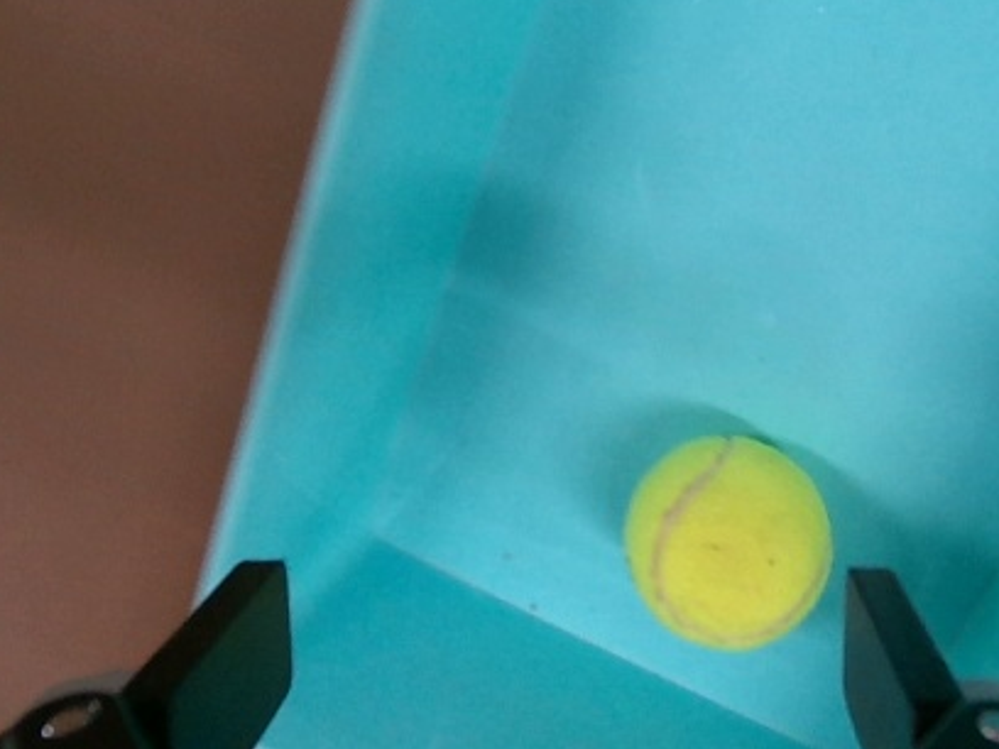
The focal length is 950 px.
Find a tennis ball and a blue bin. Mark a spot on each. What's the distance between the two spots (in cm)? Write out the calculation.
Tennis ball: at (730, 539), depth ≈ 29.0 cm
Blue bin: at (339, 167), depth ≈ 24.6 cm
Difference across the image ≈ 15.3 cm
Depth difference = 29.0 - 24.6 = 4.4 cm
Distance = sqrt(difference across the image^2 + depth difference^2) = sqrt(15.3^2 + 4.4^2) = 15.9 cm
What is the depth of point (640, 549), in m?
0.30
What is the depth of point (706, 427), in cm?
34.1
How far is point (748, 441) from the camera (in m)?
0.31
